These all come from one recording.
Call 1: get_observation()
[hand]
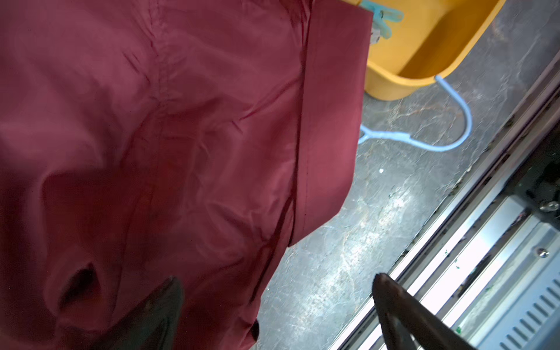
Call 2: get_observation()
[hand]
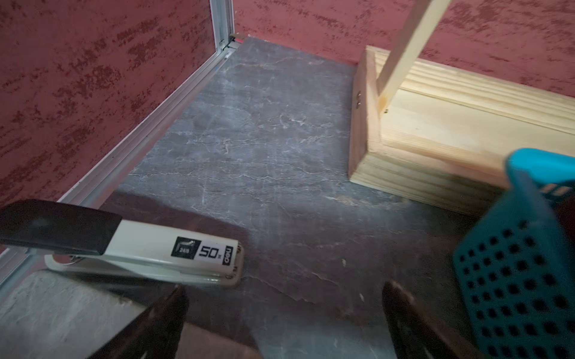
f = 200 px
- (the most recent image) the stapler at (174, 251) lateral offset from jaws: 7.6 cm left
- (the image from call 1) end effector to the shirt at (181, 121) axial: 7.8 cm
